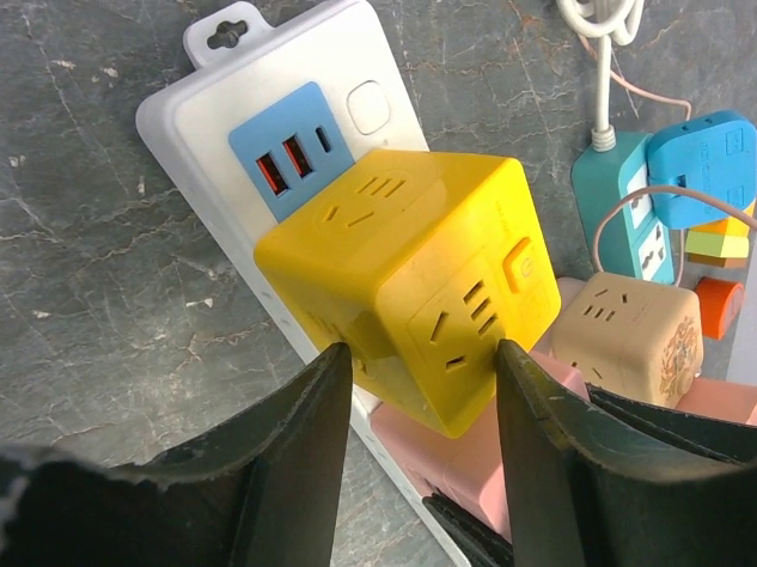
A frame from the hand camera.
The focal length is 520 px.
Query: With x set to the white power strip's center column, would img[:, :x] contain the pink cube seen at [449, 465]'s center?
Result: no
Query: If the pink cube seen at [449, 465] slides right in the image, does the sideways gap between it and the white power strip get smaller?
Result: no
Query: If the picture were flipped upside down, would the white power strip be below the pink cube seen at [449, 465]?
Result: yes
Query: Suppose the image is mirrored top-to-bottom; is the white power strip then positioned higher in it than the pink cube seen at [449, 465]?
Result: no
